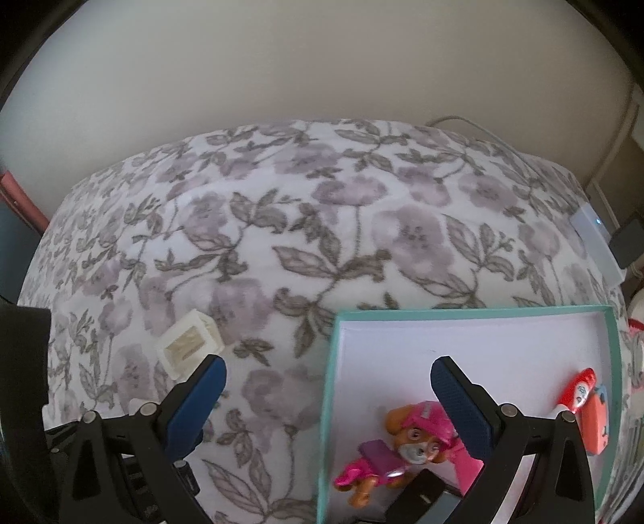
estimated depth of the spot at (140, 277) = 213 mm.
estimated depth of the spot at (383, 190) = 226 mm.
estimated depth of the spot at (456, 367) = 87 mm.
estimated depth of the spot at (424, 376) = 152 mm.
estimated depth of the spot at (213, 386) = 90 mm.
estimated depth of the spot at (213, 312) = 181 mm.
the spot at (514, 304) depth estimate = 168 mm.
